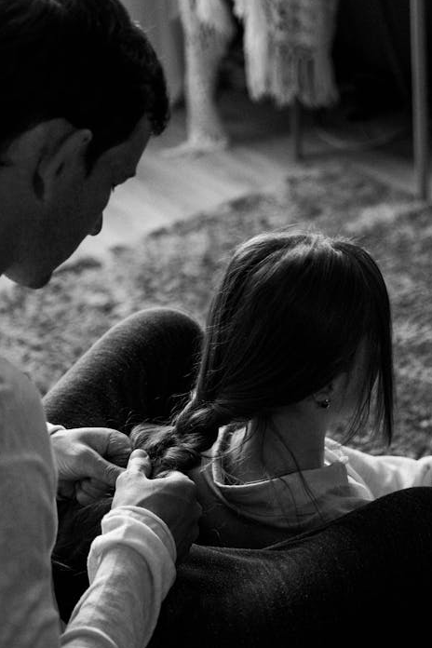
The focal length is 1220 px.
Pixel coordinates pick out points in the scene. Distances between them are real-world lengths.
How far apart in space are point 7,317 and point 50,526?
1.83m

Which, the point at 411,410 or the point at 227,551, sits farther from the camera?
the point at 411,410

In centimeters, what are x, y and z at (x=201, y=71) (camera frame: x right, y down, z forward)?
(-4, -68, 332)

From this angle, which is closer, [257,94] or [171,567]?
[171,567]

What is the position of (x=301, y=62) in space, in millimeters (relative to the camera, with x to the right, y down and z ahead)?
(215, -658, 3126)

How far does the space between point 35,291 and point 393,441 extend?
3.37 ft

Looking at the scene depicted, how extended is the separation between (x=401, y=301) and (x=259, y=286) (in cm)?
126

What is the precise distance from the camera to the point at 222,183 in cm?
320

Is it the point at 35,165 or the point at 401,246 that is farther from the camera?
the point at 401,246

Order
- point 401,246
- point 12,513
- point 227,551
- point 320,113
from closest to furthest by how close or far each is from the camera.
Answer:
point 12,513, point 227,551, point 401,246, point 320,113

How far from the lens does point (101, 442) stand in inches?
49.8

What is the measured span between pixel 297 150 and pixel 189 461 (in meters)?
2.11

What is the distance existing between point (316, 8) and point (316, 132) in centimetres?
52

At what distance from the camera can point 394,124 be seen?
11.3 feet

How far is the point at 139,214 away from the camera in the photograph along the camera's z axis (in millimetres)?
3085

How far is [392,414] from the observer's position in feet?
4.62

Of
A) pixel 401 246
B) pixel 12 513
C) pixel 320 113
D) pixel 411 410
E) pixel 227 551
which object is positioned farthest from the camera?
pixel 320 113

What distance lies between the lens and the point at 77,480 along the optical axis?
48.6 inches

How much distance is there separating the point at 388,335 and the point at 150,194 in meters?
1.93

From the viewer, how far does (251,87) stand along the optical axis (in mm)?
3175

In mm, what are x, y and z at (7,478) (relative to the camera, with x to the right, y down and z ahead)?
(-134, 99, 781)

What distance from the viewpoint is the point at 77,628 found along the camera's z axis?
89 centimetres

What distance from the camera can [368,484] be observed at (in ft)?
5.02
